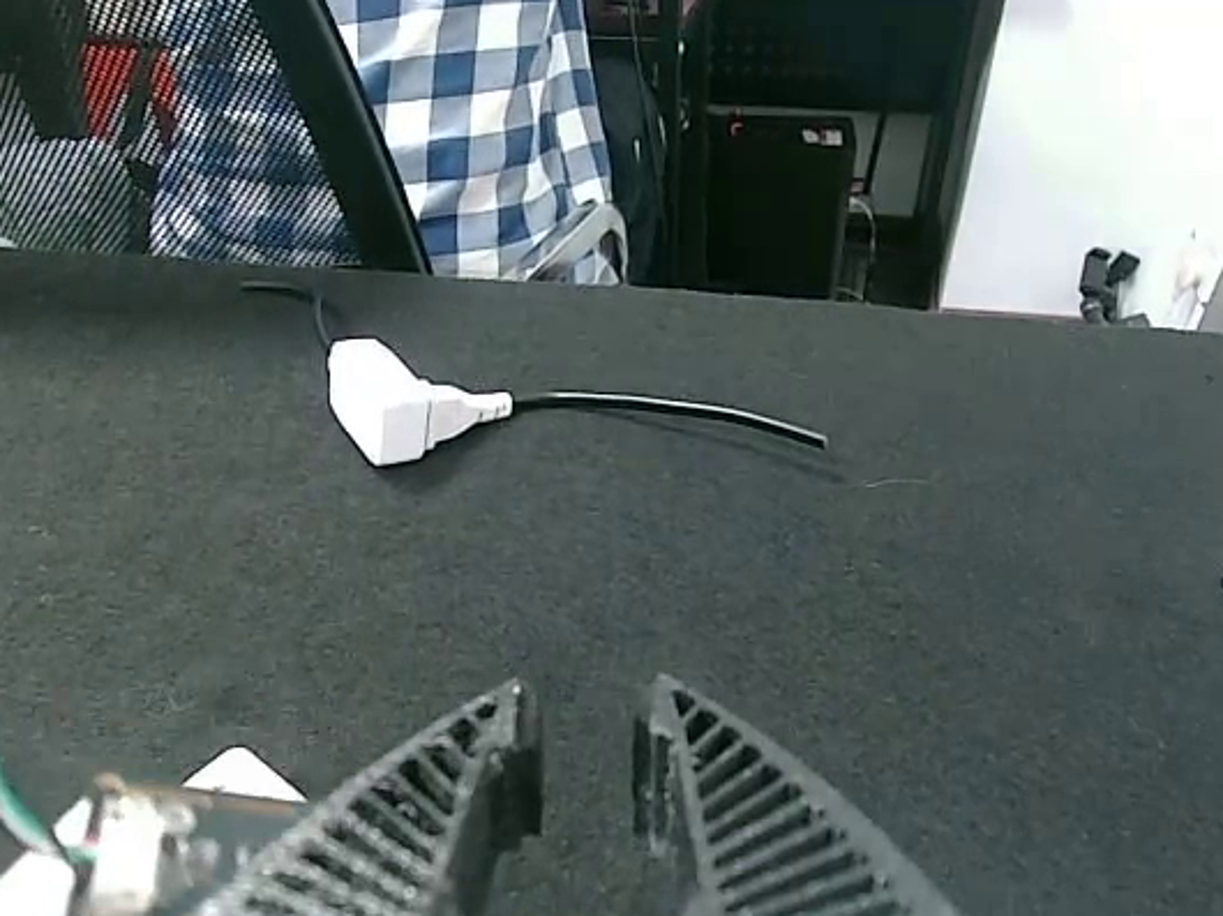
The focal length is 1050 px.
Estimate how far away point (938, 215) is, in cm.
167.8
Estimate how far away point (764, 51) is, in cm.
153.8
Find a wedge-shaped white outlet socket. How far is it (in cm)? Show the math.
Position in the image: (384, 404)
Edges: (383, 468), (421, 376)
Size in the image = √((421 − 383)² + (468 − 376)²) = 100 px
True size ≈ 3.5 cm
Depth = focal length × true size ÷ size in the image = 1050 × 3.5 ÷ 100 = 36.8 cm
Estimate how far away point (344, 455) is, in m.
0.365
